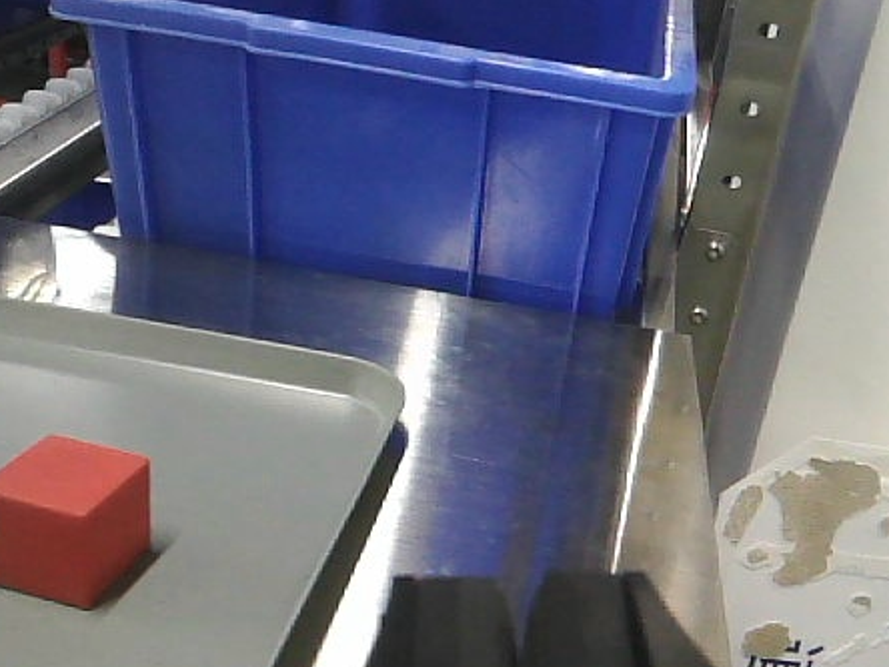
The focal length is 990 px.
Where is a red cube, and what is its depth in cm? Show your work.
Location: (67, 507)
Edges: (44, 596), (83, 441)
Size in the image = √((83 - 44)² + (596 - 441)²) = 160 px
Real size ≈ 4.7 cm
Depth = focal length · real size / size in the image = 990 · 4.7 / 160 = 29.1 cm
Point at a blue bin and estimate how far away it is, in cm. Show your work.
Location: (419, 107)
Edges: (105, 122), (673, 122)
Size in the image = 673 - 105 = 568 px
Real size ≈ 31.8 cm
Depth = focal length · real size / size in the image = 990 · 31.8 / 568 = 55.4 cm
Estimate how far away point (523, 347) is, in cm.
51.9
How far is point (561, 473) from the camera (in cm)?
40.9
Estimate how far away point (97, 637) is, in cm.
29.3
